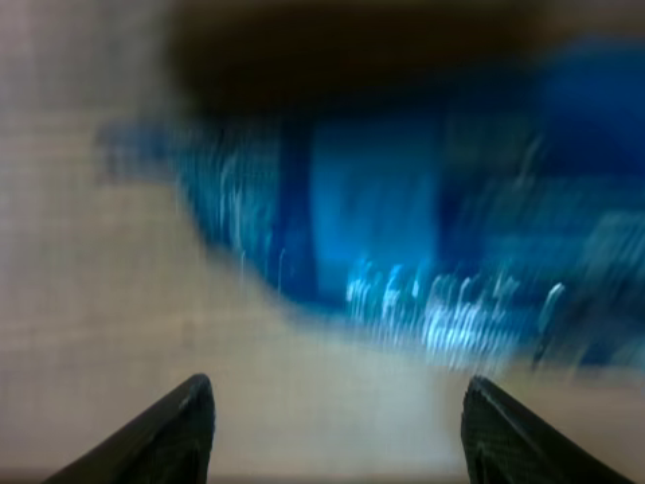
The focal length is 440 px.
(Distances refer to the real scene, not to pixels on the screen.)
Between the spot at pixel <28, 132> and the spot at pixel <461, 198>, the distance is 9 cm.
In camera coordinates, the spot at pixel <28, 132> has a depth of 9 cm.
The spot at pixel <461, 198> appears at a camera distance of 9 cm.
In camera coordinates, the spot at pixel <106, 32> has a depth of 8 cm.
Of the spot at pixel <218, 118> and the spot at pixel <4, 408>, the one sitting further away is the spot at pixel <4, 408>.
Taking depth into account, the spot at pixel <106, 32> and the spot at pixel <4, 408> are 22 cm apart.
